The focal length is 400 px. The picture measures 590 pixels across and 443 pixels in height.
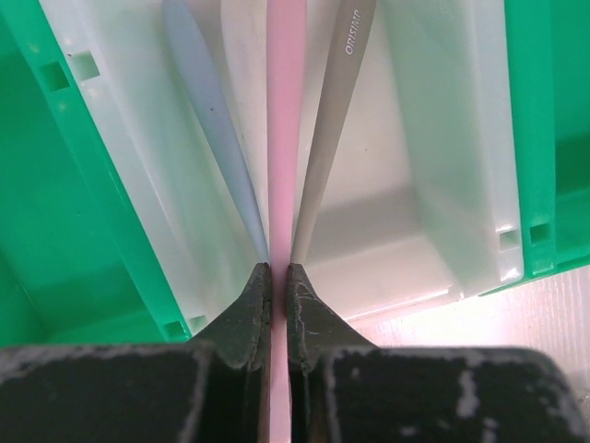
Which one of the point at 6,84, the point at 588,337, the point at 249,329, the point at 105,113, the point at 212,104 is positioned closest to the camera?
the point at 249,329

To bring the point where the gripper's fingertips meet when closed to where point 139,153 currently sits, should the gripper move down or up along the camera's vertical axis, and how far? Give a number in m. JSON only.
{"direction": "up", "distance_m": 0.038}

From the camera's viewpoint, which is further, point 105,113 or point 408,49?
point 408,49

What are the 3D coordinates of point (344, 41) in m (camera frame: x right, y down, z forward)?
(0.020, -0.073, 0.161)

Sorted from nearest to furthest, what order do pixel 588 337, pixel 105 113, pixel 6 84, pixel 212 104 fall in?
pixel 105 113 → pixel 212 104 → pixel 6 84 → pixel 588 337

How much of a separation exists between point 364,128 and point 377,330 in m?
0.12

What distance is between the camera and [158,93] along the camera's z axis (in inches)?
5.37

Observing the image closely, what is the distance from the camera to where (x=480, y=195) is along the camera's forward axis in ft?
0.44

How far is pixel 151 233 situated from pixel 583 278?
24.2 centimetres

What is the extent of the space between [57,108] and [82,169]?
0.02 meters

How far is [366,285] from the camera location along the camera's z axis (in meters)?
0.20

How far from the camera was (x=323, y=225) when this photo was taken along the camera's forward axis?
210 millimetres

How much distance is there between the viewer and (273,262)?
0.13m

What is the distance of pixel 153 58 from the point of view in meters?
0.14

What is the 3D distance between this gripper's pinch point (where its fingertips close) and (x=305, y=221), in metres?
0.02

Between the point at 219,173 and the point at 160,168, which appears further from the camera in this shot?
the point at 219,173

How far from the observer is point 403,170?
0.661 feet

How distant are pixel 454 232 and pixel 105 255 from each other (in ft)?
0.57

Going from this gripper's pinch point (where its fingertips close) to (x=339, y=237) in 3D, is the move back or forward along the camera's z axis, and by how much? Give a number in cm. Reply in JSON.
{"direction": "forward", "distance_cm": 6.4}

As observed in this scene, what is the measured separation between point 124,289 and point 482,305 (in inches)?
8.16

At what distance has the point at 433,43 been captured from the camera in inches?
5.58

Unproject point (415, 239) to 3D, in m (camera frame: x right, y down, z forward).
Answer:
(0.065, 0.010, 0.215)

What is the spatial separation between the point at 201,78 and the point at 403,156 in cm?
10.4

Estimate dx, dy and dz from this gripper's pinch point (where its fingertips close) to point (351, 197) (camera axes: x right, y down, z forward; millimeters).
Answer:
(34, -31, 56)

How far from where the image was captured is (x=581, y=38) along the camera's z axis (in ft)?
0.60

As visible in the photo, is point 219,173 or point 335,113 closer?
point 335,113

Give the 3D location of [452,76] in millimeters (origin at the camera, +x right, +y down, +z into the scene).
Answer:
(52, -49, 133)
